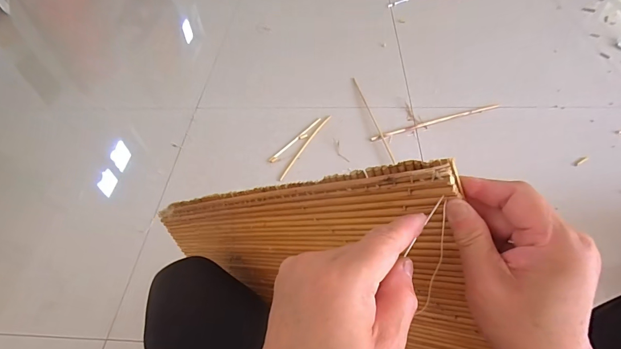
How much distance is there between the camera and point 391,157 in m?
1.029

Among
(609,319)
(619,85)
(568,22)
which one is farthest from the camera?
(568,22)

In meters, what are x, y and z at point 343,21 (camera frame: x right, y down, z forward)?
(0.150, -0.701, 1.528)

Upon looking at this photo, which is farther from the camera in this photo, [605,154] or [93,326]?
[605,154]

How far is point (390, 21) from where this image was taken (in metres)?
1.510

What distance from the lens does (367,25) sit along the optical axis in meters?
1.501

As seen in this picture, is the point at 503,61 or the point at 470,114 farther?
the point at 503,61

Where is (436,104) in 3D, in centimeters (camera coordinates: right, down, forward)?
(44.4, -24.7, 117.8)

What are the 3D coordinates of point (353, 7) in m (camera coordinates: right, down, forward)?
(0.207, -0.804, 1.603)

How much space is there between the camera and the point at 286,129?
3.703 feet

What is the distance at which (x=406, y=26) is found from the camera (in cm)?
148.2

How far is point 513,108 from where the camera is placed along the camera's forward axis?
1144mm

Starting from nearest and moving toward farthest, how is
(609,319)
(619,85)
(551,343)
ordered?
(551,343)
(609,319)
(619,85)

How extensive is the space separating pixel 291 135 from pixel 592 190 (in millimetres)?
909

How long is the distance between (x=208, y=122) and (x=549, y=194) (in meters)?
1.090

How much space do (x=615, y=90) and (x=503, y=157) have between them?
54.3cm

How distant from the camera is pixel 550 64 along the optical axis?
126.4cm

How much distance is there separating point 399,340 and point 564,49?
1.588 m

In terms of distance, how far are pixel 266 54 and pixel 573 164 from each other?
1153mm

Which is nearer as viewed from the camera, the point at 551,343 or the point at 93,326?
the point at 551,343

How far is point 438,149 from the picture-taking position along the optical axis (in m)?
1.053

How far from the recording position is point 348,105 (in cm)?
118.7

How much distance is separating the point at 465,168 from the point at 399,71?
47.7cm
